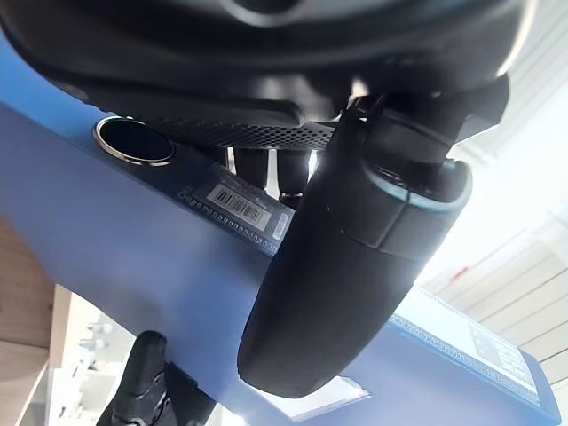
<question>What is the distance between the camera and the barcode sticker at pixel 238,198? Report lengths in m.</question>
<answer>0.101</answer>
<question>What is the distance between the camera and pixel 35,355? Report lengths in m.</question>
<answer>0.387</answer>
<question>What is the distance between the camera and pixel 106,265? Report lengths in m.</question>
<answer>0.149</answer>
